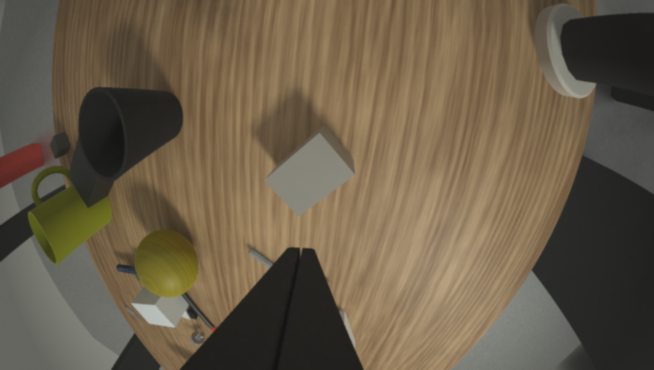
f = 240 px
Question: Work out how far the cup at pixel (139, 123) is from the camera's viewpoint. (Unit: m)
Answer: 0.123 meters

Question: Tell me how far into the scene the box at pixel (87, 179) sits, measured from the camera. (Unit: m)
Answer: 0.174 meters

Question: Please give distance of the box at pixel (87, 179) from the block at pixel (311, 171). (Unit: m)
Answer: 0.252 meters

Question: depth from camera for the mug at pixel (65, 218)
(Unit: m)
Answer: 0.157 meters

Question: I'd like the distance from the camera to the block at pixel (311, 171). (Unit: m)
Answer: 0.159 meters

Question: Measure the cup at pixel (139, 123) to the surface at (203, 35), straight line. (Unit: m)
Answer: 0.090 meters

